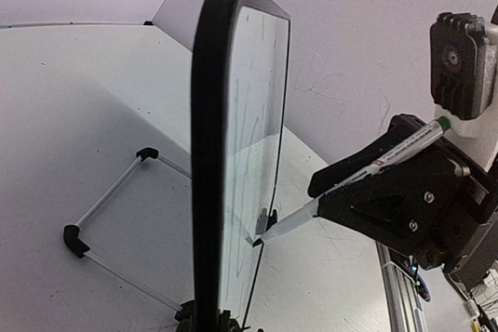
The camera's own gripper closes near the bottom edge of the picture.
Determine the axial distance between the fingertips and the marker located at column 433, row 130. Roughly is fine.
0.08 m

Should the TCP slide left or right to align with the marker located at column 433, row 130?
right

